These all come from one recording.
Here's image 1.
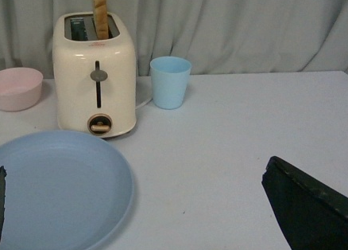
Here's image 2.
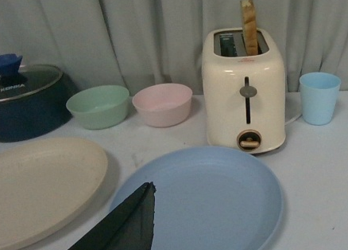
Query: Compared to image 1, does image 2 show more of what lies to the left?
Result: yes
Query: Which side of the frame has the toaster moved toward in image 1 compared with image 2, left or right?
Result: left
